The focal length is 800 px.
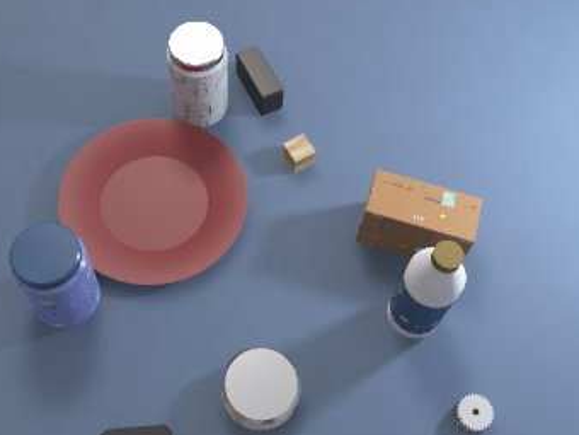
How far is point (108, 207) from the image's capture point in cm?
96.4

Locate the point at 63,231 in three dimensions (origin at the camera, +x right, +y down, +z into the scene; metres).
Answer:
(-0.231, 0.014, 0.811)

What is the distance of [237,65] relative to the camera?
1.048 meters

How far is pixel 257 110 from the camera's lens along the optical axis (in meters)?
1.043

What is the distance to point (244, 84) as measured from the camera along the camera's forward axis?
41.49 inches

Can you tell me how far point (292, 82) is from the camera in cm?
107.0

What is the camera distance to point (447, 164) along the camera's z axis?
3.373 ft

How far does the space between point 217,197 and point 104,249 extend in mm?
150

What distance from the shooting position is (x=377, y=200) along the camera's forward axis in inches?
35.60

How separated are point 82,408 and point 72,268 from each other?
16.7 cm

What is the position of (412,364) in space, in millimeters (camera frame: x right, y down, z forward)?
(139, 165, 906)

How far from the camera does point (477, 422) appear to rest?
860mm

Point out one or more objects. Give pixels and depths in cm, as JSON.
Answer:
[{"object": "block", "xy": [259, 81], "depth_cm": 101.5}, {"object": "gear", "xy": [472, 413], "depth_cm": 86.4}, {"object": "cube", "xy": [298, 154], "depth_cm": 98.5}, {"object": "can", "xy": [261, 388], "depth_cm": 84.6}]
